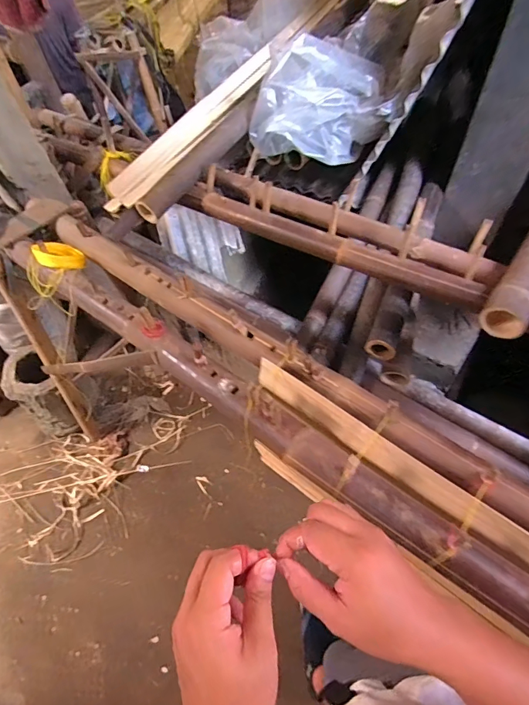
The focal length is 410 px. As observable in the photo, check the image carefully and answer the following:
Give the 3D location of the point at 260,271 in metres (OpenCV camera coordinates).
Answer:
(-0.023, -0.480, 2.414)

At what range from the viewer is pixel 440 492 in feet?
2.018

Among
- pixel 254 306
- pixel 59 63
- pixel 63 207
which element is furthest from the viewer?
pixel 59 63

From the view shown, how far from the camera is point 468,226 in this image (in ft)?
4.313

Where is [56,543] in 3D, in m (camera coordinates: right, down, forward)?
(-0.741, 0.680, 1.451)

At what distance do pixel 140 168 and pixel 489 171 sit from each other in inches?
39.05

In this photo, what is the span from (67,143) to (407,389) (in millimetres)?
1320

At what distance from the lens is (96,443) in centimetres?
163.7

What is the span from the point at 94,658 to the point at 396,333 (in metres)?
1.352

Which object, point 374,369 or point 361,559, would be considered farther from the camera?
point 374,369

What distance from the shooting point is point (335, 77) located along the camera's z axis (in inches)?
42.62

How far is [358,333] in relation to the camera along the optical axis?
1308mm

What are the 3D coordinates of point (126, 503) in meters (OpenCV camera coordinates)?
(-0.514, 0.562, 1.520)

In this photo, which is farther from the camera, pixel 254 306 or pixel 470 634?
pixel 254 306

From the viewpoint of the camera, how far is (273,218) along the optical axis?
39.52 inches

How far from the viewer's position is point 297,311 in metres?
2.500

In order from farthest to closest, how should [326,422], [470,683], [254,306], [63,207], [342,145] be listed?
[254,306] > [342,145] > [63,207] > [326,422] > [470,683]

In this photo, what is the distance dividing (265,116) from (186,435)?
3.797 ft

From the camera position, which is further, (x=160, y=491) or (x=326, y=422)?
(x=160, y=491)

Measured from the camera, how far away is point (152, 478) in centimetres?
156.0

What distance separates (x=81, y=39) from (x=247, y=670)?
2.002 m

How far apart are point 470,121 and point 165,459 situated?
150.5cm

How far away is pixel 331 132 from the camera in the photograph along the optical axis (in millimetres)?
1181
